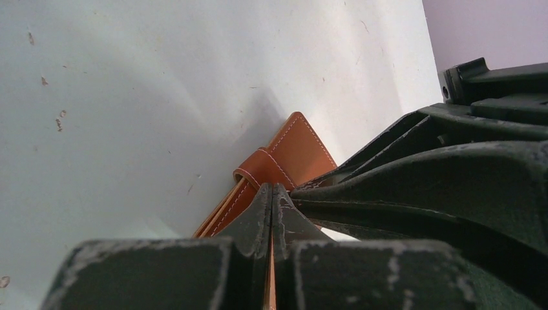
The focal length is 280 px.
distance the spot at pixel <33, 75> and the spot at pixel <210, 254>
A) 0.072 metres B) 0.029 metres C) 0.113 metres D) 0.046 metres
C) 0.113 metres
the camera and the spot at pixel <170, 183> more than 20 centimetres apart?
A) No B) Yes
A) No
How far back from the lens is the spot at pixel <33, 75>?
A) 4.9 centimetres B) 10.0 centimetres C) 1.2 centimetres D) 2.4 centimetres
B) 10.0 centimetres
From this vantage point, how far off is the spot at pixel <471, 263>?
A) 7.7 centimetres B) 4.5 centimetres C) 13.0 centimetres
A) 7.7 centimetres
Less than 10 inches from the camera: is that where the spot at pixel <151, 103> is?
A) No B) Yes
B) Yes
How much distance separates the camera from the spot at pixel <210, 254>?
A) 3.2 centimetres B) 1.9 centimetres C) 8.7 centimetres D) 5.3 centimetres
A) 3.2 centimetres
